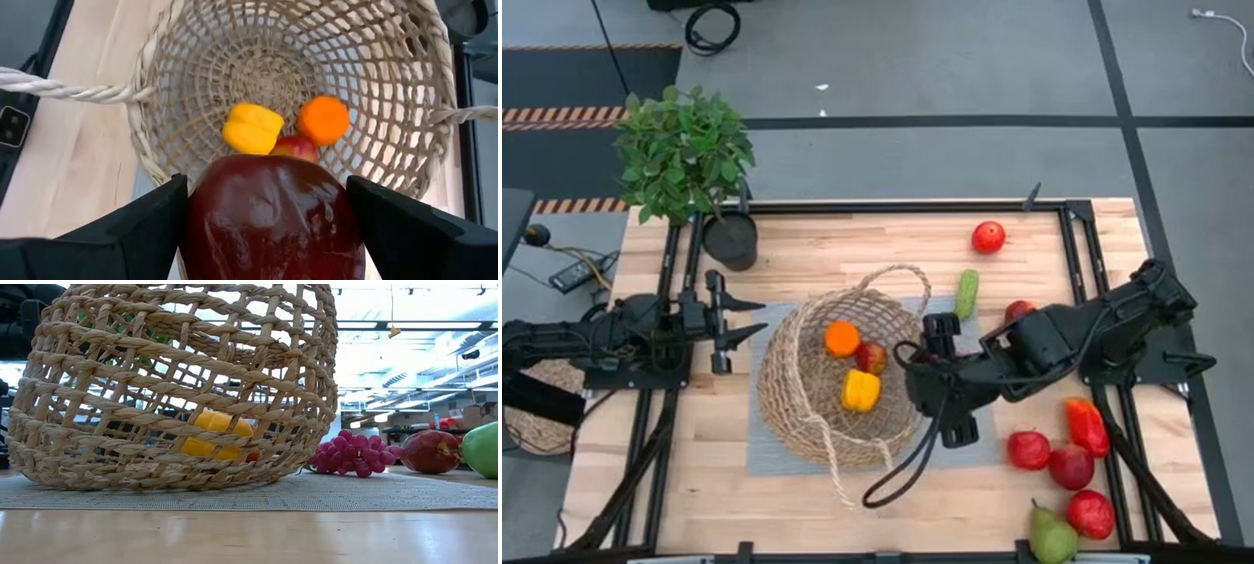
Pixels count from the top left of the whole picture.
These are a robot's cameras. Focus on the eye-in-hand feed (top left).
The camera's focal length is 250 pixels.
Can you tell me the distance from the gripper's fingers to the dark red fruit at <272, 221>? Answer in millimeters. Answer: approx. 27 mm
